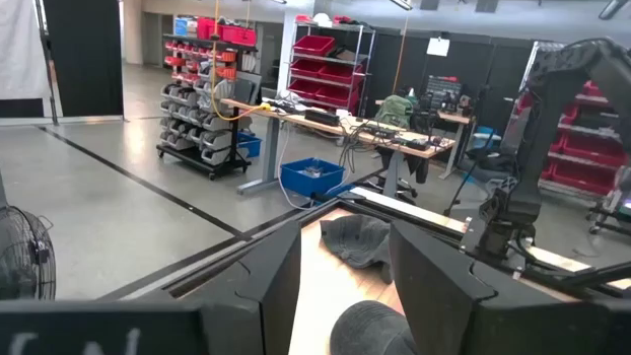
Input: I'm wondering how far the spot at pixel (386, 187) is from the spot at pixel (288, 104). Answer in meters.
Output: 1.10
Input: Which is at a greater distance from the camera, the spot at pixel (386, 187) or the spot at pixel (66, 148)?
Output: spot at pixel (66, 148)
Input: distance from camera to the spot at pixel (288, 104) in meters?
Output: 2.89
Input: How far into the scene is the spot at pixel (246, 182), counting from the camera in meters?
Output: 3.39
